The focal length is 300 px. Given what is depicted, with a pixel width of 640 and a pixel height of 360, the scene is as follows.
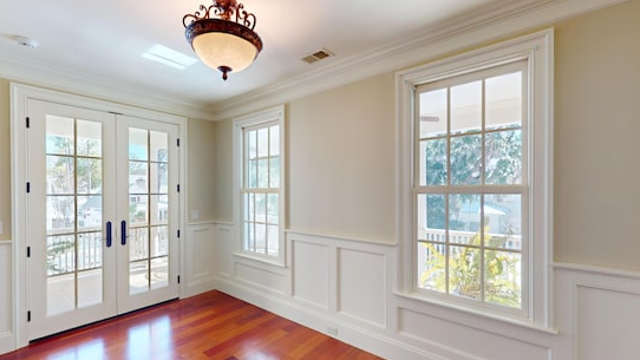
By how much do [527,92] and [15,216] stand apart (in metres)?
4.31

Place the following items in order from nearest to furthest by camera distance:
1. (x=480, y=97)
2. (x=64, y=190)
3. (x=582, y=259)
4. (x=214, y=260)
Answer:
(x=582, y=259), (x=480, y=97), (x=64, y=190), (x=214, y=260)

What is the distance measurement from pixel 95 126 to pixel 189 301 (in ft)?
7.77

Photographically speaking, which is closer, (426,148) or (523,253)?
(523,253)

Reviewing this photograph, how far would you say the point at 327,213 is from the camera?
3.13 metres

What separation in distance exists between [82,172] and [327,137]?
8.54ft

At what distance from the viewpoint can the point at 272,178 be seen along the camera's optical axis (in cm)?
374

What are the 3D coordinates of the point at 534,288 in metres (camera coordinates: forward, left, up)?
(2.02, -1.38, -0.71)

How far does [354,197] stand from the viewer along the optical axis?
2.92 metres

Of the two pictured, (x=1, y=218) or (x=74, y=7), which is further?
(x=1, y=218)

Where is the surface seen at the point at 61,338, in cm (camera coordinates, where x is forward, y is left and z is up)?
(281, 253, -155)

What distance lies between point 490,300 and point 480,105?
1423mm

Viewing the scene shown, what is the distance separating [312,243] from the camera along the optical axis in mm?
3241

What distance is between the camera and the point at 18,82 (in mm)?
2718

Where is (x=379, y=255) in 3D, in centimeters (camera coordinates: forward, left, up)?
(273, -52, -68)

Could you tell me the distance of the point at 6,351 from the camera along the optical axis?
2.53m

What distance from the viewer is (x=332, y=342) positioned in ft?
9.42

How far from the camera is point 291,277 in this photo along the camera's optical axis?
3.41 meters

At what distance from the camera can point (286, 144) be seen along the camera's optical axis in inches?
138

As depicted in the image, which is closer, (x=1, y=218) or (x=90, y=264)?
(x=1, y=218)

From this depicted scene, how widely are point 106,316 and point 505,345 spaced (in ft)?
12.6

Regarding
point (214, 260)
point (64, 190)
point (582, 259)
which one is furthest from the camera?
point (214, 260)

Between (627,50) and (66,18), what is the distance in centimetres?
354
